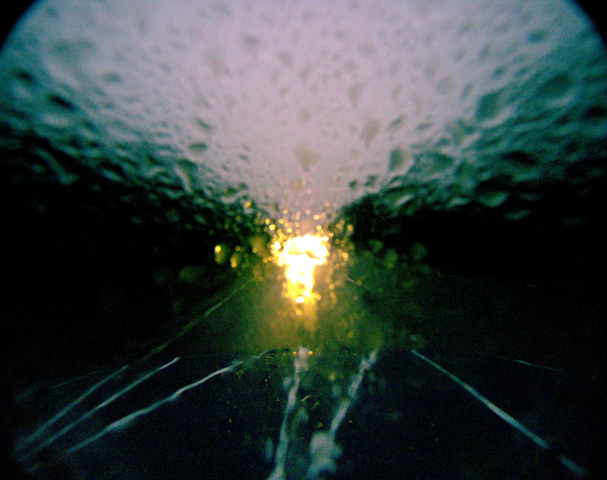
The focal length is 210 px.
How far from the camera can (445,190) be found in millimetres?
22324

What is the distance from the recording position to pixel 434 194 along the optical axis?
2308 centimetres

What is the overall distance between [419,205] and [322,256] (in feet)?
46.6

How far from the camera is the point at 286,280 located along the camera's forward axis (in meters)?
8.86

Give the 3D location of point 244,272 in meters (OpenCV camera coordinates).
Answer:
(-3.25, 1.62, 11.59)

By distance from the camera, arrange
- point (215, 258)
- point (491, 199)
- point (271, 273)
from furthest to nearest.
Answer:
point (215, 258), point (491, 199), point (271, 273)

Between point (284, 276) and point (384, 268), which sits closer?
point (284, 276)

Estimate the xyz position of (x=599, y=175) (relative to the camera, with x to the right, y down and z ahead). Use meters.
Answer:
(10.63, -2.42, 7.69)

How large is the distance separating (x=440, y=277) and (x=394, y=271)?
221cm

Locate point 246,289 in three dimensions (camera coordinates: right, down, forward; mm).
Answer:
(-2105, 1697, 7740)

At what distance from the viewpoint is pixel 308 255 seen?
75.8 feet

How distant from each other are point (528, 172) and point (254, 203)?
65.0 meters

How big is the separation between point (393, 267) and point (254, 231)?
22329mm

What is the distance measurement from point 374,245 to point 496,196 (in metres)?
17.7

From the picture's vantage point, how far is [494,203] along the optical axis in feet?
40.0

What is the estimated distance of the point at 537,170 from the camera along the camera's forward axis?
41.9 ft

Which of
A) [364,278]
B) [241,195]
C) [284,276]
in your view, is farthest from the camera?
[241,195]

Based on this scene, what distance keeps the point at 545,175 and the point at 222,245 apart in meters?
23.5

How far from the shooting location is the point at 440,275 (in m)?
9.12

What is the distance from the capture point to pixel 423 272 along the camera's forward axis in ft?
34.0

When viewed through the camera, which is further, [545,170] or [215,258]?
[215,258]

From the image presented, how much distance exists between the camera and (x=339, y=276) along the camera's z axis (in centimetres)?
978
